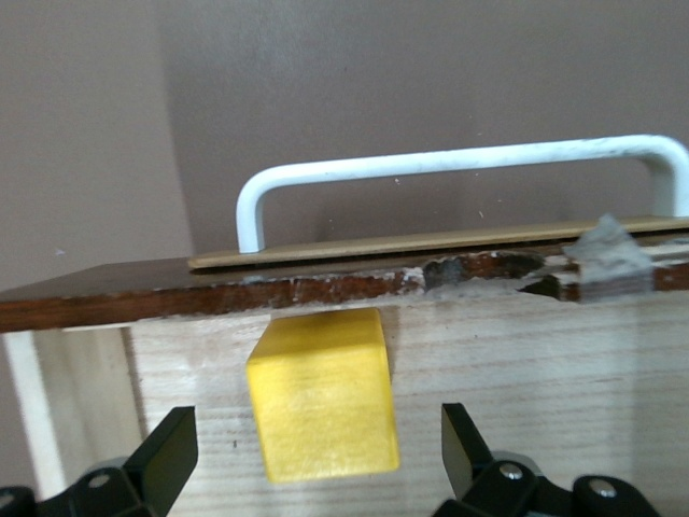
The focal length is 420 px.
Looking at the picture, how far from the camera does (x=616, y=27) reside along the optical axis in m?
0.25

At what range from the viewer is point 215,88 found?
25.7 cm

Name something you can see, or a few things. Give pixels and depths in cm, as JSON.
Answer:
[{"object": "yellow block", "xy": [321, 393], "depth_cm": 13.4}, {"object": "handle", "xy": [463, 159], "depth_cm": 14.2}]

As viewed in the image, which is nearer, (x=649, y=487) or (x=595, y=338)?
(x=595, y=338)

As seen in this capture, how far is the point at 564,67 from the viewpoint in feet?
0.84

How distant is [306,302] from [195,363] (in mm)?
103

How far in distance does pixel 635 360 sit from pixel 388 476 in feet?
0.43

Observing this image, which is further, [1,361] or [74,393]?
[1,361]

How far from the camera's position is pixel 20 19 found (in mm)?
246

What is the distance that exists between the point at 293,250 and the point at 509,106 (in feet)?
0.63

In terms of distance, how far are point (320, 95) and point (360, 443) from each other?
0.20 meters

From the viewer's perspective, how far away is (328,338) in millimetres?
141

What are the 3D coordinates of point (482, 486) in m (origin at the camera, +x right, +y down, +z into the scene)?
(0.032, 0.054, 0.098)

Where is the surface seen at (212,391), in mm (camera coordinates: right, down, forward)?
(-63, 62, 196)

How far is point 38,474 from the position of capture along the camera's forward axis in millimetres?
151

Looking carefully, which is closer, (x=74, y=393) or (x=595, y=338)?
(x=74, y=393)

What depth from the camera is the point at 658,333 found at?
18.8cm

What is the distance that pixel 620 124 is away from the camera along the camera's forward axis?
26.5 centimetres
